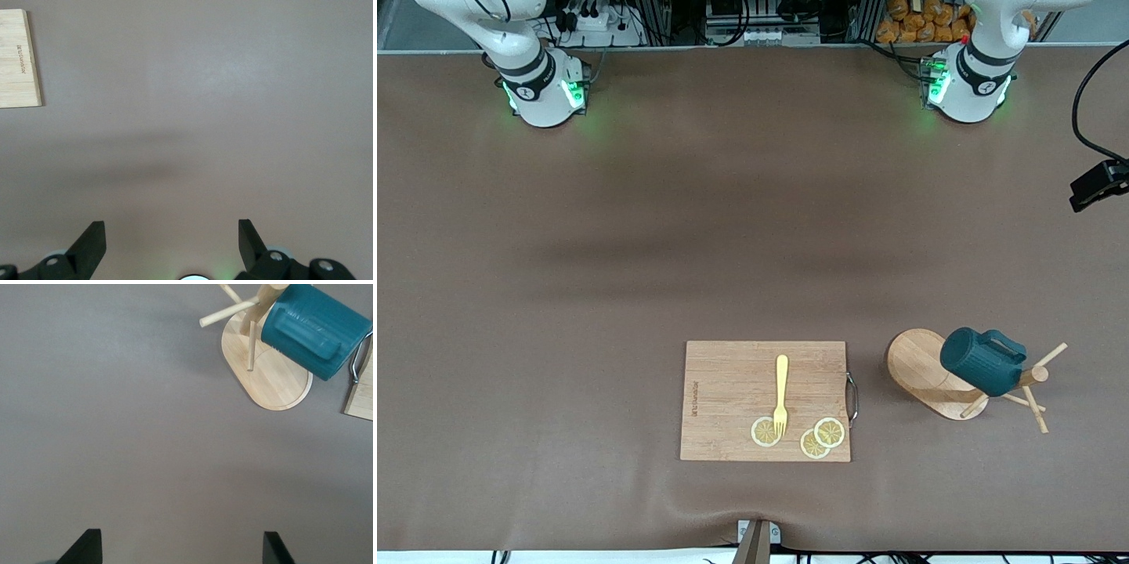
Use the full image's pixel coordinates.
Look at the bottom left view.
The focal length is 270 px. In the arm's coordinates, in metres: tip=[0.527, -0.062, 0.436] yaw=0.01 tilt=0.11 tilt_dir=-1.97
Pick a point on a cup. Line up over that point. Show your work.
Cup: pixel (311, 327)
Going straight down, the gripper lands at: (203, 434)
Offset right in the picture ≈ 0.124 m
Offset up in the picture ≈ 0.155 m
Picture right, in the arm's axes = (cos(yaw), sin(yaw)) = (cos(0.01), sin(0.01)) = (1.000, 0.010)
Picture up, in the arm's axes = (-sin(yaw), cos(yaw)) = (-0.010, 1.000)
Move = offset right * picture right + offset up * picture up = 0.124 * (1.000, 0.010) + 0.155 * (-0.010, 1.000) = (0.122, 0.156) m
Target = tip + move = (0.527, -0.062) + (0.122, 0.156) = (0.649, 0.094) m
Distance to move = sqrt(0.122^2 + 0.156^2) = 0.198 m
Lined up before the move (within 0.02 m)? 0.198 >= 0.02, so no
